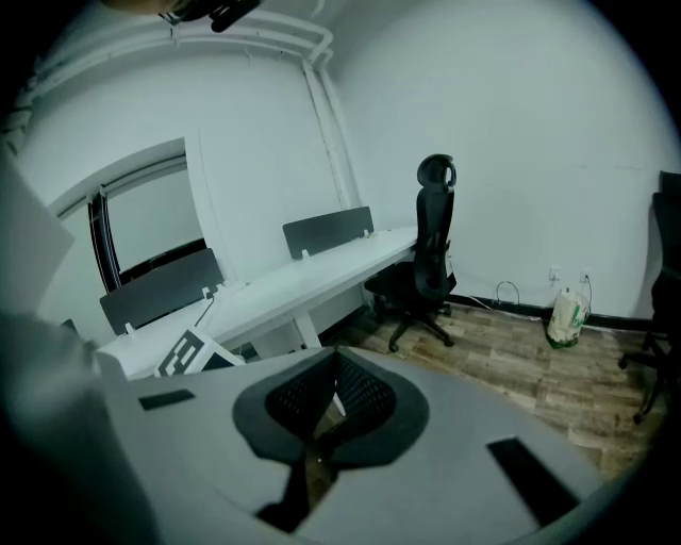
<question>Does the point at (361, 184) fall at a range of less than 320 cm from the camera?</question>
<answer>Yes.</answer>
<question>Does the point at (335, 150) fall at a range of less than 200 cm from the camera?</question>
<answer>Yes.</answer>
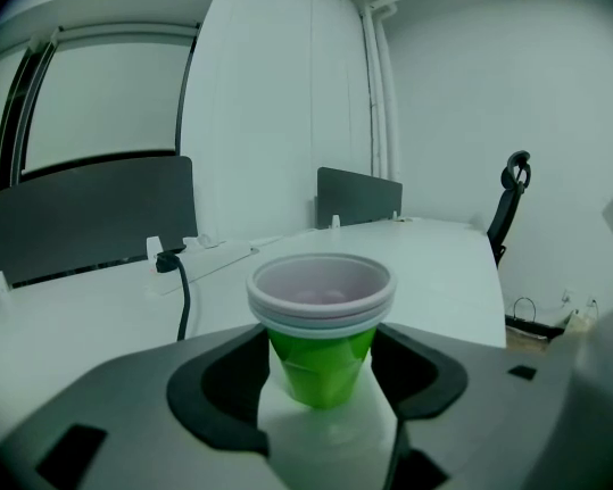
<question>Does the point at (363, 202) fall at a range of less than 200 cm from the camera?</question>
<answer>Yes.</answer>
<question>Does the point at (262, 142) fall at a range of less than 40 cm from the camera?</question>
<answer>No.</answer>
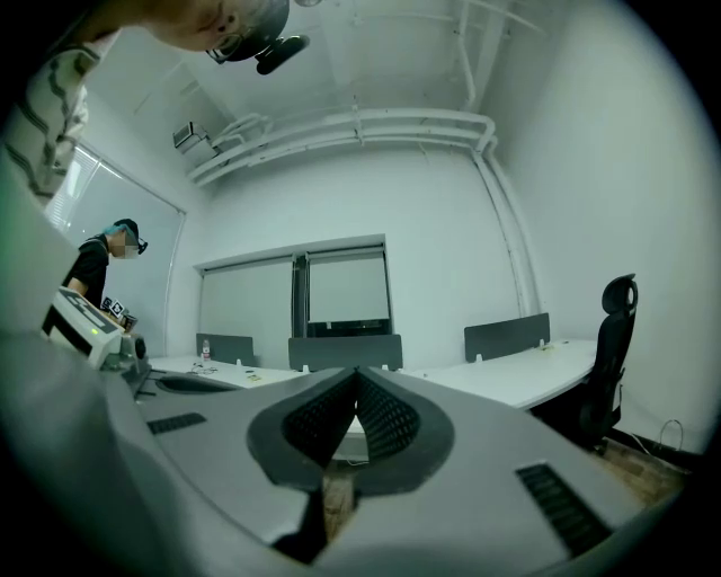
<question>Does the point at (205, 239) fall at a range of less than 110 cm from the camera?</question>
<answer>No.</answer>
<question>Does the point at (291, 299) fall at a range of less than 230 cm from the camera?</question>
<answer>Yes.</answer>
